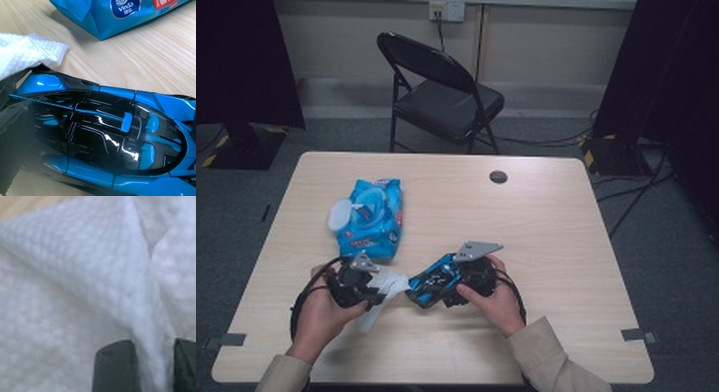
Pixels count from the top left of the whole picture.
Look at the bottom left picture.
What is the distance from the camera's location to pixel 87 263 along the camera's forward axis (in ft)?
0.309

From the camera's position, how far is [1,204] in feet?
0.489

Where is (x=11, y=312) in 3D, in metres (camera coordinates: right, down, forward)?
(-0.020, 0.005, 0.102)

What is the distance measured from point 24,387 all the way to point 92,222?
0.041 meters

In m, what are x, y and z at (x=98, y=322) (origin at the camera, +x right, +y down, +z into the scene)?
(0.000, 0.006, 0.094)

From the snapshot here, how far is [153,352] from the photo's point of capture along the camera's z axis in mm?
86

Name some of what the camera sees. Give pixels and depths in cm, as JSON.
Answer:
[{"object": "white textured wipe", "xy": [128, 281], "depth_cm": 8.9}]

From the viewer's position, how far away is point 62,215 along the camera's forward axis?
0.354 ft

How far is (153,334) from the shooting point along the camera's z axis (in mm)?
87

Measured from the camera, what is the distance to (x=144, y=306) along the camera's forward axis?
87 mm

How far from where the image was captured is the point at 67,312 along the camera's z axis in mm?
100

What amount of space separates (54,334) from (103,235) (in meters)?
0.025

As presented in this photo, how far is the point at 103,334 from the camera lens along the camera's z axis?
95mm
